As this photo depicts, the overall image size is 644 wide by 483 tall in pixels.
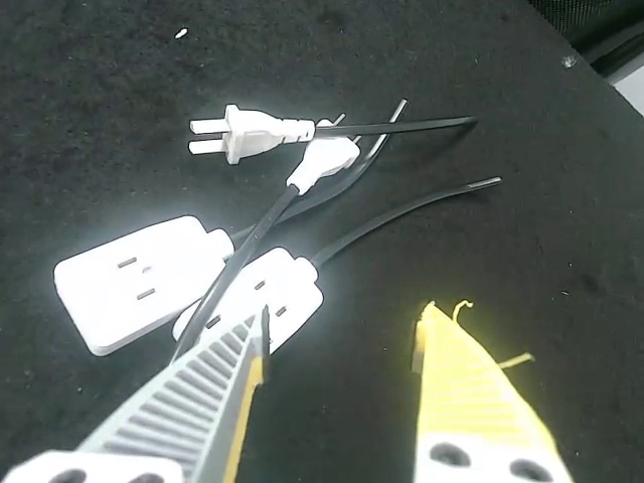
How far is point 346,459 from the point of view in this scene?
0.583ft

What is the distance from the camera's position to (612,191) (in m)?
0.305

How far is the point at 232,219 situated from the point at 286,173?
0.036 m

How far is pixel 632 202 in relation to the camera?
310mm

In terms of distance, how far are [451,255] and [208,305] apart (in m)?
0.132

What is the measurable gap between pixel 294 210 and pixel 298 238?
0.50 inches

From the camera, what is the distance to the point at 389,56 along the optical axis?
0.265 m

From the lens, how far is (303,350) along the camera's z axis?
0.609 feet

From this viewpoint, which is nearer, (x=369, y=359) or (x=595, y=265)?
(x=369, y=359)

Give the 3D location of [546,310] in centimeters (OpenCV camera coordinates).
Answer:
(12.5, 4.0, 24.5)

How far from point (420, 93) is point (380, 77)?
26 mm

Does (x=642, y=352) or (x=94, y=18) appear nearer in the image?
(x=94, y=18)

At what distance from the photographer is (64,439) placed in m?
0.146

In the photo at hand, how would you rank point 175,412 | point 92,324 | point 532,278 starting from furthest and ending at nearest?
point 532,278 → point 92,324 → point 175,412

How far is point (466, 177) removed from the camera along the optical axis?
25.6cm

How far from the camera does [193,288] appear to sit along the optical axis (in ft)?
0.529

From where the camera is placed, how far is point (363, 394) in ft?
0.621

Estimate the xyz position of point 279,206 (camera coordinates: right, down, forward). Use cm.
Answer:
(-1.3, -1.2, 18.8)

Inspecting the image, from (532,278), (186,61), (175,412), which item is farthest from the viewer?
(532,278)

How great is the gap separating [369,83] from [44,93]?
0.157m

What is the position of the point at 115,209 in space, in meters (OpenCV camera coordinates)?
(-0.075, -0.010, 0.177)

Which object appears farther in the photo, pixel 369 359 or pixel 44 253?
pixel 369 359

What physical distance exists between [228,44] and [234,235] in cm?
10.1
